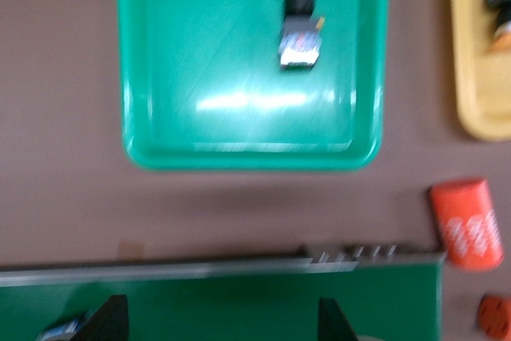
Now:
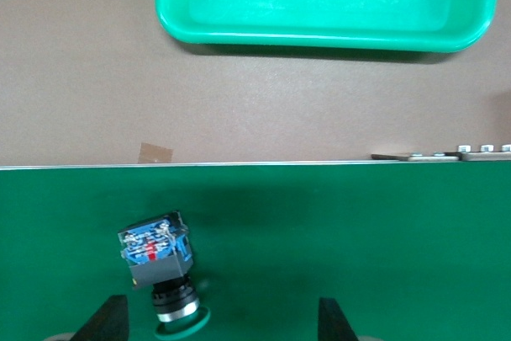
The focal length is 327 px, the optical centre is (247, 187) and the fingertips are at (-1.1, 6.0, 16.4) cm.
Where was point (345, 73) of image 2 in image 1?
[276, 183]
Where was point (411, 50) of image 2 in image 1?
[322, 169]
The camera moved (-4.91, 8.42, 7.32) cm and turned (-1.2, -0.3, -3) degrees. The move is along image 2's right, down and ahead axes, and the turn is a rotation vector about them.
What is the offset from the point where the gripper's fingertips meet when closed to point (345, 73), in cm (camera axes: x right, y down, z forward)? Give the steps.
In image 1: (276, 183)
Lens distortion: small
With the camera's turn undone = (276, 183) rotated by (1.2, 0.3, 3) degrees = (278, 178)
Disparity in y = 178 - 73 = 105 px
Pixels from centre = 178 - 187 = -9 px
Depth = (focal length × move down - pixels from centre × move ahead) / disparity = (327 × 8.42 - (-9) × 7.32) / 105 = (2753.34 - (-65.88)) / 105 = 2819.22 / 105 = 26.8 cm
Right of the camera = (x - centre x) × depth / focal length = (345 - 247) × 26.8 / 327 = 8.0 cm
Down from the camera = (y - centre y) × depth / focal length = (73 - 187) × 26.8 / 327 = -9.3 cm
Offset = (right, down, depth) - fingertips = (8.0, -9.3, 26.8) - (-1.1, 6.0, 16.4) = (9.1, -15.3, 10.4) cm
Between the fingers? no
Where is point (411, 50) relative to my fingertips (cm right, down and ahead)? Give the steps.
In image 1: (322, 169)
Lens distortion: small
With the camera's turn undone = (322, 169) rotated by (1.2, 0.3, 3) degrees = (325, 166)
Disparity in y = 166 - 50 = 116 px
Pixels from centre = 166 - 187 = -21 px
Depth = (focal length × move down - pixels from centre × move ahead) / disparity = (327 × 8.42 - (-21) × 7.32) / 116 = (2753.34 - (-153.72)) / 116 = 2907.06 / 116 = 25.1 cm
Right of the camera ≈ 12.8 cm
Down from the camera ≈ -10.6 cm
Offset = (right, down, depth) - fingertips = (12.8, -10.6, 25.1) - (-1.1, 6.0, 16.4) = (13.9, -16.6, 8.7) cm
Between the fingers? no
